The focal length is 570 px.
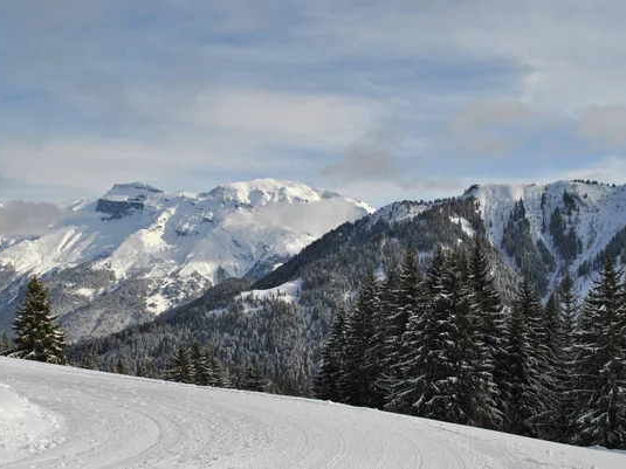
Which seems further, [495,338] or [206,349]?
[206,349]

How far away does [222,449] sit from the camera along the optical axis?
42.1 ft

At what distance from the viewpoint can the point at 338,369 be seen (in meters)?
46.4

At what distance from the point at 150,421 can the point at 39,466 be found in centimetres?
506

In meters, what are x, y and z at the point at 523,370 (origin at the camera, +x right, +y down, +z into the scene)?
(13.00, 8.39, 35.66)

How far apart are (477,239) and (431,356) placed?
51.3 feet

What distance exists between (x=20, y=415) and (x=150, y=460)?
5065 millimetres

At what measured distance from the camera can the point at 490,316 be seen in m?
35.7

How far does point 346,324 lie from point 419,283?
31.4 feet

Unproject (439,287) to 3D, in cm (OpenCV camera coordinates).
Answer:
(740, 309, 3374)

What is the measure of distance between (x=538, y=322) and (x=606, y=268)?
6218 mm

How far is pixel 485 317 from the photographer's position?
117 ft

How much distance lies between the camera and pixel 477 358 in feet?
107

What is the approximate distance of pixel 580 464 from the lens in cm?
1393

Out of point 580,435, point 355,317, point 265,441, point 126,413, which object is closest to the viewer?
point 265,441

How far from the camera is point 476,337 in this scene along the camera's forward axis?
3294 cm

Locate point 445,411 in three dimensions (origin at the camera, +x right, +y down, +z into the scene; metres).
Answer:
(7.19, 9.63, 31.35)

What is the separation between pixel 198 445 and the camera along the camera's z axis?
13.2 metres

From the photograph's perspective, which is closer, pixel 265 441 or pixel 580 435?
pixel 265 441

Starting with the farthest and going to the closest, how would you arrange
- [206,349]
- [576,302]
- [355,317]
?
1. [206,349]
2. [576,302]
3. [355,317]

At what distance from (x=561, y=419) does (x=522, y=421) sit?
262cm

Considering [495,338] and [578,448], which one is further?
[495,338]

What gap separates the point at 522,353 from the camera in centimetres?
3557
